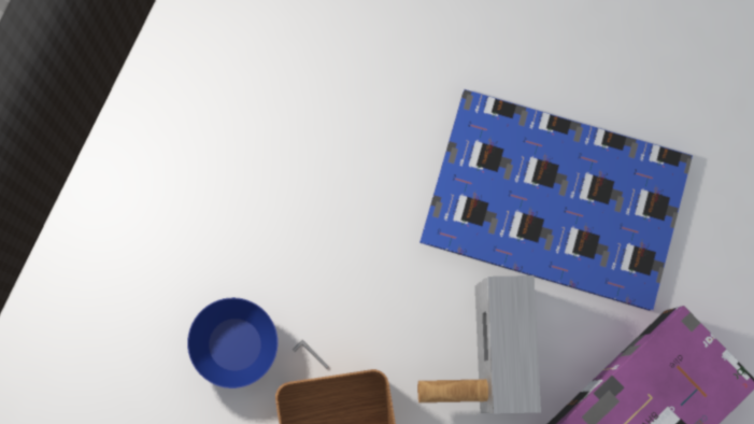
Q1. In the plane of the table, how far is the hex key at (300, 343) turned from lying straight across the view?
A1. About 45 degrees.

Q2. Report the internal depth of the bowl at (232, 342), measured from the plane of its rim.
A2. About 4 cm.

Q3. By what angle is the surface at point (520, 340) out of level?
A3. About 0 degrees.

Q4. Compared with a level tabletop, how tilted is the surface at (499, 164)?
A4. About 0 degrees.

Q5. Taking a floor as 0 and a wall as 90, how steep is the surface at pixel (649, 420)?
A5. About 0 degrees.

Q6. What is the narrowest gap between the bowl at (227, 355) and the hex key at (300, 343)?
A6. About 3 cm.

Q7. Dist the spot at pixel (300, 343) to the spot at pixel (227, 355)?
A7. About 8 cm.

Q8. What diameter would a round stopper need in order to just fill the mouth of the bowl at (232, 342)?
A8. About 9 cm.

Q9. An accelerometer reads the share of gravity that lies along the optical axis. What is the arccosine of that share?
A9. About 11 degrees.

